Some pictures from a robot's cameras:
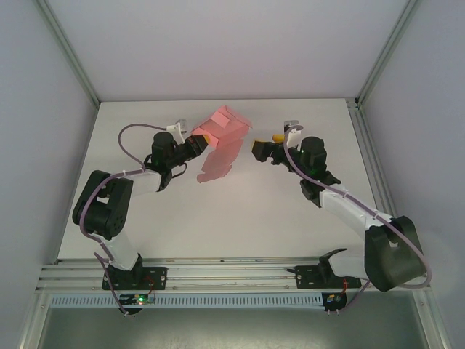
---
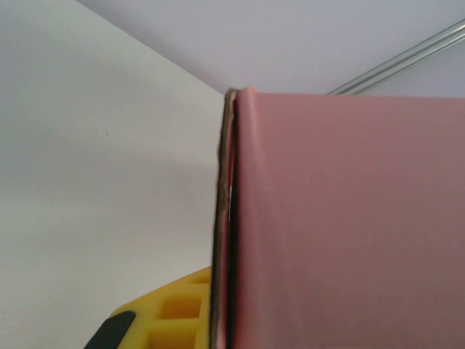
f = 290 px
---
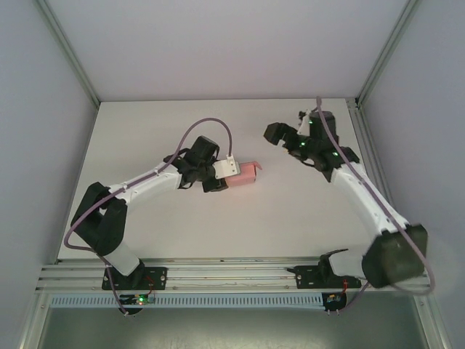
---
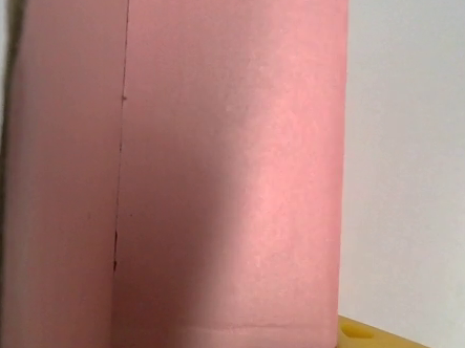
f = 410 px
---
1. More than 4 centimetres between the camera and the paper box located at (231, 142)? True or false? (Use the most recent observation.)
True
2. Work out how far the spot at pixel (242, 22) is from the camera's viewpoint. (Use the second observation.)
The spot at pixel (242, 22) sits about 45.8 centimetres away.
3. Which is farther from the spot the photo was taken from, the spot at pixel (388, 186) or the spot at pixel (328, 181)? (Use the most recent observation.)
The spot at pixel (388, 186) is the farther one.
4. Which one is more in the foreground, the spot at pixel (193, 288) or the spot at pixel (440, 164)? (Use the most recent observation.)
Should be the spot at pixel (193, 288).
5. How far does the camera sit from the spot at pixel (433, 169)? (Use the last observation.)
I'd say 18.3 centimetres.
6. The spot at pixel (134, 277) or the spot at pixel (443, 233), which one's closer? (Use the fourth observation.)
Pretty sure it's the spot at pixel (134, 277).
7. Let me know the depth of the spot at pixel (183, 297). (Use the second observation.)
The depth is 7.1 centimetres.
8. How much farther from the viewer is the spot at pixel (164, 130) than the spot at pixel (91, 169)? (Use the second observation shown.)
11.9 centimetres, approximately.
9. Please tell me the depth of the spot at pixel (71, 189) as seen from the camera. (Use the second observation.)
Close to 23.2 centimetres.
